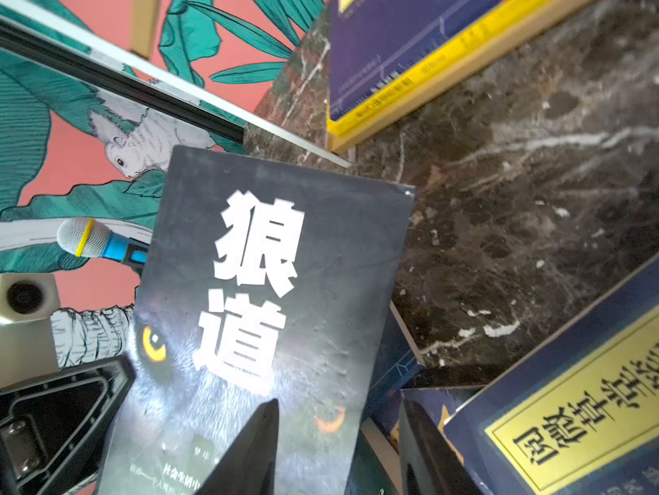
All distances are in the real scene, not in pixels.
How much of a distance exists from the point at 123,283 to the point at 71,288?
0.074 meters

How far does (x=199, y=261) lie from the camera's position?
157 millimetres

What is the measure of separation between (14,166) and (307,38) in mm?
547

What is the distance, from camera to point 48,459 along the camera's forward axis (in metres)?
0.158

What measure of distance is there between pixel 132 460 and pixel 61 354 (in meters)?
0.461

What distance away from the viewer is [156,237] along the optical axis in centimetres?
16.8

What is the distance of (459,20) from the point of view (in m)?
0.160

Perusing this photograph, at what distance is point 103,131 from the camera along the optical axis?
593 mm

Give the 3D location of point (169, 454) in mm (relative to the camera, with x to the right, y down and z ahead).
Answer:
(-88, 108, 153)

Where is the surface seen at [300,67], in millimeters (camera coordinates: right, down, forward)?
(-49, -288, 487)

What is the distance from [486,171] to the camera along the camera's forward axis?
194 mm

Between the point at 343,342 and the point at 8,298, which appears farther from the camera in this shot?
the point at 8,298

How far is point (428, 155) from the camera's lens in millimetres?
237

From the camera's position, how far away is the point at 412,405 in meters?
0.083

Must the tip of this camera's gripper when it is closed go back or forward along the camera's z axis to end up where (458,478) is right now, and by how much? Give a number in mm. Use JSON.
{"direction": "back", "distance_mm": 35}

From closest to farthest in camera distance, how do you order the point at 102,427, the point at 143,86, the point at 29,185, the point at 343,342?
the point at 343,342 → the point at 102,427 → the point at 29,185 → the point at 143,86

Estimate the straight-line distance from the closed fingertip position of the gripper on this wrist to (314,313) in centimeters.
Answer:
4.7

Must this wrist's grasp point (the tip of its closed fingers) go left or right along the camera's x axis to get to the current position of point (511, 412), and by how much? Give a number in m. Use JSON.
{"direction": "right", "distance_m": 0.080}

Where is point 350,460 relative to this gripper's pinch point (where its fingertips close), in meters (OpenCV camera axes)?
(0.009, 0.039, 0.033)

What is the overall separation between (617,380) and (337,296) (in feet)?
0.375

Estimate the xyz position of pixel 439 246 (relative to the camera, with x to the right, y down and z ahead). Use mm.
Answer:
(86, 0, 214)

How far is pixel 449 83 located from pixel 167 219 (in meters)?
0.205

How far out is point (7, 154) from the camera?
0.499 m

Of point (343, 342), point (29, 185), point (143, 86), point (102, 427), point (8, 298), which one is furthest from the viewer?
point (143, 86)

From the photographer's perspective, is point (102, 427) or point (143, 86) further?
point (143, 86)

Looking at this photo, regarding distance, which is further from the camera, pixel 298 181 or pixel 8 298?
pixel 8 298

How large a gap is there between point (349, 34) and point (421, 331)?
0.243 meters
